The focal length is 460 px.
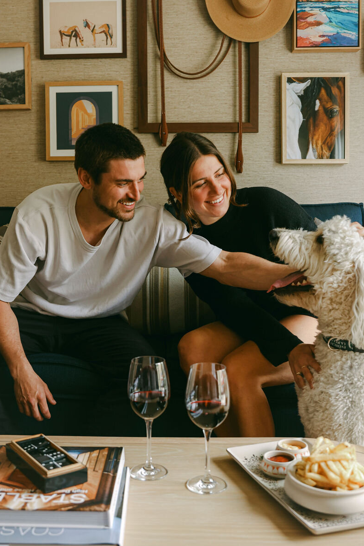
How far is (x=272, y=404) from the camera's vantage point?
1.66 m

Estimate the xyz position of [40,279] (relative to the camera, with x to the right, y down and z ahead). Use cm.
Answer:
(-54, 2, 177)

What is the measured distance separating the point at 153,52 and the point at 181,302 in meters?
1.39

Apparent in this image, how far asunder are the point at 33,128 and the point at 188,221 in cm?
136

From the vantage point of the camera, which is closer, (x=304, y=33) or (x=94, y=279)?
(x=94, y=279)

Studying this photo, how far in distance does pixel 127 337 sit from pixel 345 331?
864mm

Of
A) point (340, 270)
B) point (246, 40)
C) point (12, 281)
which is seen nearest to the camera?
point (340, 270)

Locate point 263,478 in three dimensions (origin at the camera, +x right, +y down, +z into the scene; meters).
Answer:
(0.15, 0.38, 0.87)

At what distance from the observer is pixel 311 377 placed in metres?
1.28

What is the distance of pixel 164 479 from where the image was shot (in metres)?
0.88

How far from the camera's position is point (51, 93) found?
2.52 meters

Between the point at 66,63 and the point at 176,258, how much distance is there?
1.52 meters

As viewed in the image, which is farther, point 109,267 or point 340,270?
point 109,267

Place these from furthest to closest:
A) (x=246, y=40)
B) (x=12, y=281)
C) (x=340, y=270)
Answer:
(x=246, y=40)
(x=12, y=281)
(x=340, y=270)

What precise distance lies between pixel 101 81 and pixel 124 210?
1.21 meters

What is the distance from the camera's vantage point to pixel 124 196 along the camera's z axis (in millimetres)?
1633

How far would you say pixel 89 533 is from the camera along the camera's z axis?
671 millimetres

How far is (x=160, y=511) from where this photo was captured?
0.79 meters

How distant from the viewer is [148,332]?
7.30ft

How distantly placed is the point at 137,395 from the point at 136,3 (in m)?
2.35

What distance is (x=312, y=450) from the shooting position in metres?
0.79

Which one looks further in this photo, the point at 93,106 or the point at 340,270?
the point at 93,106

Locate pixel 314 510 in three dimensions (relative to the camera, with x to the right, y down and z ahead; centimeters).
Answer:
(21, 37, 74)
